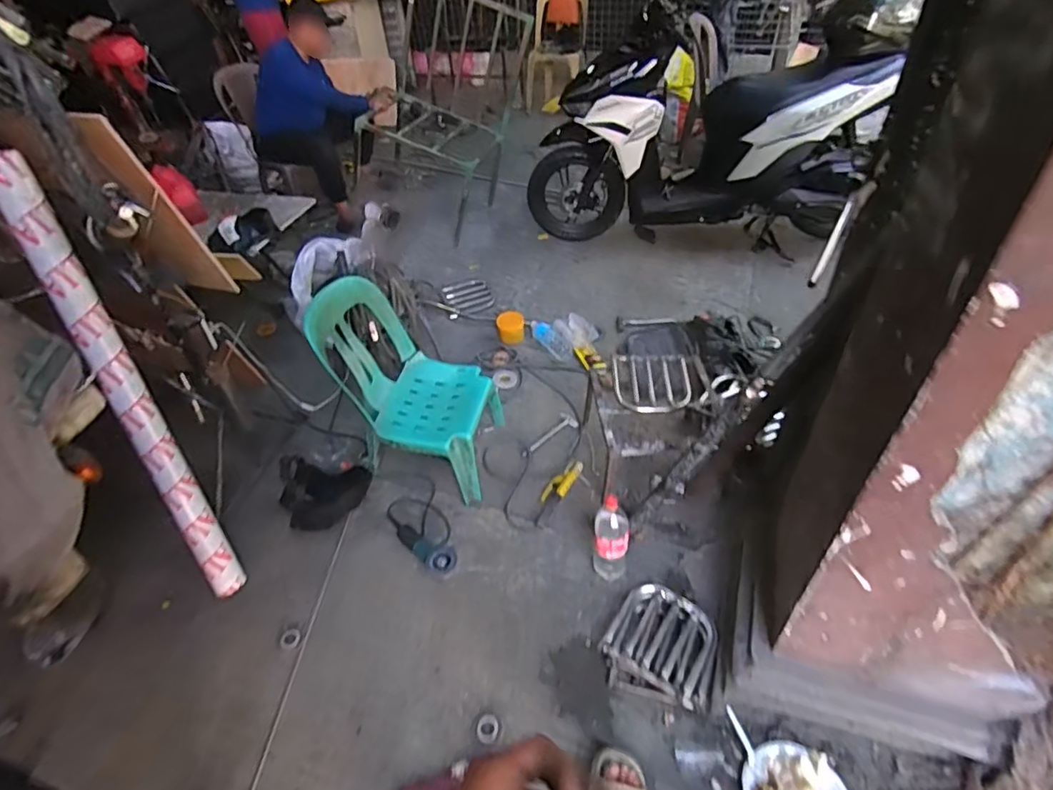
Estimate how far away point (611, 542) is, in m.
1.548
